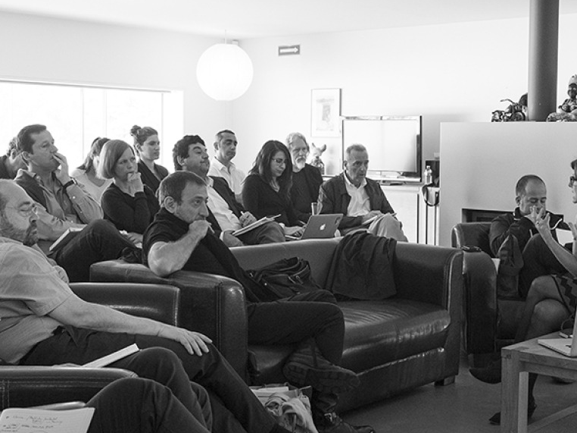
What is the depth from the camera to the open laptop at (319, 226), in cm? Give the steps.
Edges: (302, 238), (342, 216)
Physical span across the line of sight ≈ 28.1 cm
Apparent span = √((342 - 302)² + (238 - 216)²) = 46 px
Focal length ≈ 970 px
Depth = focal length × physical span / apparent span = 970 × 28.1 / 46 = 592.5 cm
